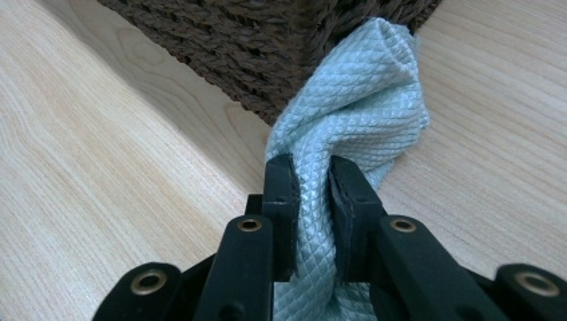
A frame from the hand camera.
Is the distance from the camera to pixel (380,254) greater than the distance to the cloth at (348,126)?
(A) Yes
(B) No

(B)

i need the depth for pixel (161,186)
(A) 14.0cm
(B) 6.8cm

(A)

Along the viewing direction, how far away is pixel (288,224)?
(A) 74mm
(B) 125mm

(A)

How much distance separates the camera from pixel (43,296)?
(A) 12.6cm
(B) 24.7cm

(A)

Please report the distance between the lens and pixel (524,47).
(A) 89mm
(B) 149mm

(B)

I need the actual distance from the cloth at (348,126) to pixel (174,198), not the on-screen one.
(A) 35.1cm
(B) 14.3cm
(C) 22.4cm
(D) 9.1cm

(D)

